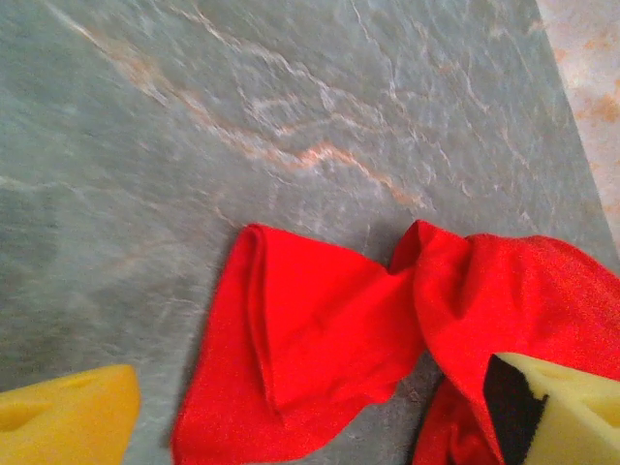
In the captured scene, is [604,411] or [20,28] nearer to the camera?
[604,411]

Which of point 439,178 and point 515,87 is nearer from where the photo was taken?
point 439,178

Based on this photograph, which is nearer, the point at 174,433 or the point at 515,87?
the point at 174,433

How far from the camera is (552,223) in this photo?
340 millimetres

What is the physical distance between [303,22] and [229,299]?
118 millimetres

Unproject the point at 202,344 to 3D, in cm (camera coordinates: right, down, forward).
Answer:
(-3.6, 3.9, 13.2)

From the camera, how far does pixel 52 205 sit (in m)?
0.105

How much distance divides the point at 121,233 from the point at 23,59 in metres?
0.052

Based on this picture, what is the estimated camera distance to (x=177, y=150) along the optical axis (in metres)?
0.126

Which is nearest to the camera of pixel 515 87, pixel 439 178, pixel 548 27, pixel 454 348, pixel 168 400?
pixel 168 400

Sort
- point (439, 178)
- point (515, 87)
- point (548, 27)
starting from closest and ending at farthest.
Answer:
point (439, 178) < point (515, 87) < point (548, 27)

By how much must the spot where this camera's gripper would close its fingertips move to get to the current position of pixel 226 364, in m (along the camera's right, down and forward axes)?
(-0.029, 0.012, 0.041)

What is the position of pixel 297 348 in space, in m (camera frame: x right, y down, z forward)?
(-0.003, 0.044, 0.145)

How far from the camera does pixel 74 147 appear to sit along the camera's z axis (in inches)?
4.24

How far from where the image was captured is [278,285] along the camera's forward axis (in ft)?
0.466

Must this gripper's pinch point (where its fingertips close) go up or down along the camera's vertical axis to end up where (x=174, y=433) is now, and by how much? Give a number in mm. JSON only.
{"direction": "down", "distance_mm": 32}

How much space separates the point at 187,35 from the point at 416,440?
0.739 feet

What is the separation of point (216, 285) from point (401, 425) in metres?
0.137

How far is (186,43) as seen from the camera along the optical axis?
12.8 cm

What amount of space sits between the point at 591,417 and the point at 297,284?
3.91 inches

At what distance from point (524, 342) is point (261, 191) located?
0.122 meters

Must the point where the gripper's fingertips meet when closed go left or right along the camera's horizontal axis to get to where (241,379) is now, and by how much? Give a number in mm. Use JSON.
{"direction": "left", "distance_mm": 24}

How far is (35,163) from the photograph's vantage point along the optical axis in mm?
102

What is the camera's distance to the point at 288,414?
0.143 metres

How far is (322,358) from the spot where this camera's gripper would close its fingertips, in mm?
57

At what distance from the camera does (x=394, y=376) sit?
169 mm

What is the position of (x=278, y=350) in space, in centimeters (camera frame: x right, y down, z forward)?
(-1.0, 4.3, 14.0)
